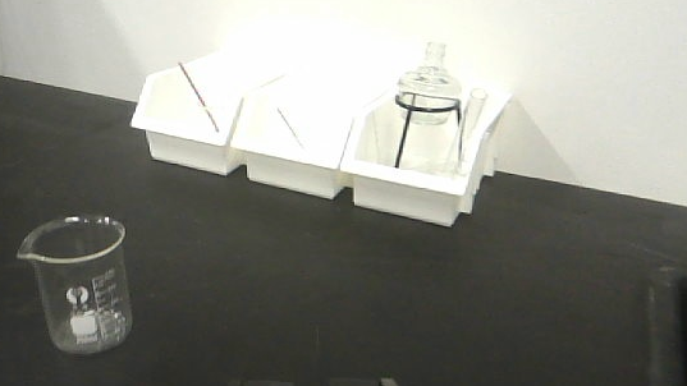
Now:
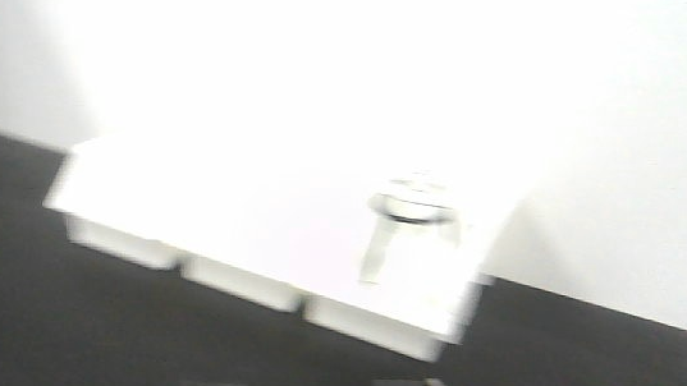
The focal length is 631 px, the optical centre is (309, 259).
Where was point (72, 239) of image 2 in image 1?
[154, 156]
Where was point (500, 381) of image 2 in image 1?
[506, 236]
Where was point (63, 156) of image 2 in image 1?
[130, 102]
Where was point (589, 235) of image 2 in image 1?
[579, 127]
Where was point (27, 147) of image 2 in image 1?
[98, 97]
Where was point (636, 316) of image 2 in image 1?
[623, 194]
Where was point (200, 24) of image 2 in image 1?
out of view
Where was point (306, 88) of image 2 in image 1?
[338, 22]
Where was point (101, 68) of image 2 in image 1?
[162, 21]
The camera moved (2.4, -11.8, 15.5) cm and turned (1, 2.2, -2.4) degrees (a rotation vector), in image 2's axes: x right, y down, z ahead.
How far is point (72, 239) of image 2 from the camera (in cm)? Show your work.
In image 1: (154, 156)
Lens distortion: small
Corrected for the turn = (154, 156) rotated by (-1, -2.2, 2.4) degrees = (133, 159)
Parallax in y = 159 - 239 = -80 px
Pixels from centre = 159 - 259 = -100 px
Depth = (focal length × move down - pixels from centre × move ahead) / parallax = (631 × (-11.8) - (-100) × 15.5) / (-80) = (-7445.8 - (-1550)) / (-80) = -5895.8 / (-80) = 73.7 cm
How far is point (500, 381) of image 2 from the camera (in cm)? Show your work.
In image 1: (506, 236)
Lens distortion: small
Corrected for the turn = (506, 236) rotated by (-1, -2.2, 2.4) degrees = (480, 255)
Parallax in y = 255 - 381 = -126 px
Pixels from centre = 255 - 259 = -4 px
Depth = (focal length × move down - pixels from centre × move ahead) / parallax = (631 × (-11.8) - (-4) × 15.5) / (-126) = (-7445.8 - (-62)) / (-126) = -7383.8 / (-126) = 58.6 cm
